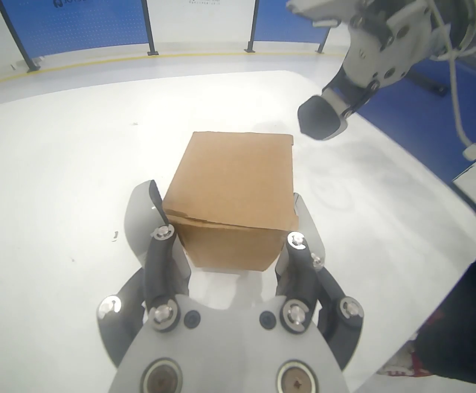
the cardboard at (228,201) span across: 7.8 centimeters.
